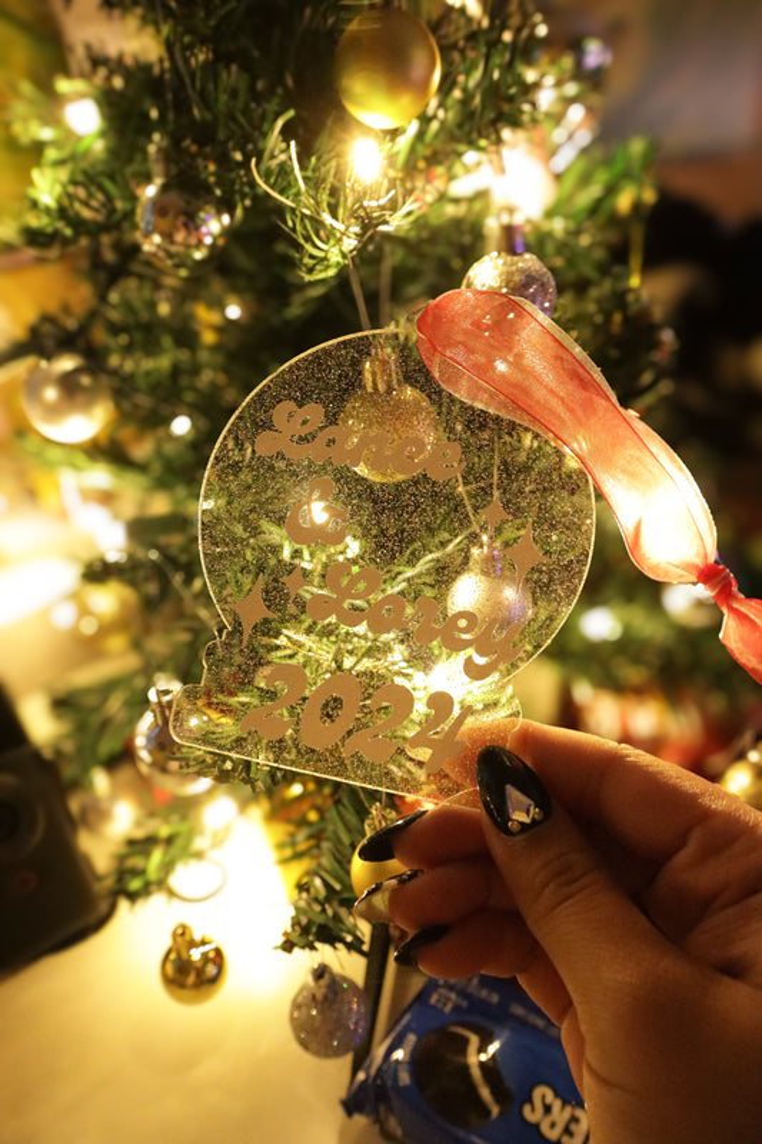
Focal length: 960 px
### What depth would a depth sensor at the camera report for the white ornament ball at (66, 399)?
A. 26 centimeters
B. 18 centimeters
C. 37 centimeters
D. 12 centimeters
C.

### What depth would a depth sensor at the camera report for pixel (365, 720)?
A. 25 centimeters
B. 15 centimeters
A.

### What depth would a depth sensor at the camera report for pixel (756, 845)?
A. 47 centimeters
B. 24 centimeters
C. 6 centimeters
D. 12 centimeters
B.

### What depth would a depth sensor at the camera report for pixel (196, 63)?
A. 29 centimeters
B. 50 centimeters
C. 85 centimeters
A.

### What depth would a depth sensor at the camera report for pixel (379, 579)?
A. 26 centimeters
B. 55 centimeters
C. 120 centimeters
A.

